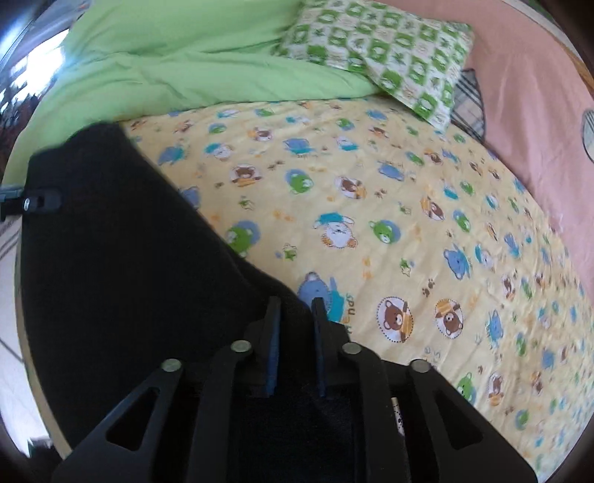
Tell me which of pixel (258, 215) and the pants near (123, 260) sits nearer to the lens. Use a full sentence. In the depth comparison of pixel (258, 215) and the pants near (123, 260), the closer one is the pants near (123, 260).
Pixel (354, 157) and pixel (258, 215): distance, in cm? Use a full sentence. A string stretched from pixel (354, 157) to pixel (258, 215) would measure 12.9 cm.
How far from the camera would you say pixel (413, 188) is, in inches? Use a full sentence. In camera coordinates, pixel (413, 188) has a depth of 8.2 in.
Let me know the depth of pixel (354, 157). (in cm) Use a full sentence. Relative to the camera, pixel (354, 157) sits at a depth of 22.6 cm.
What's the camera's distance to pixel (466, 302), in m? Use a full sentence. The depth of pixel (466, 302) is 0.146 m.
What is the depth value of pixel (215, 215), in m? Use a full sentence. The distance between the lens and pixel (215, 215) is 0.162 m.
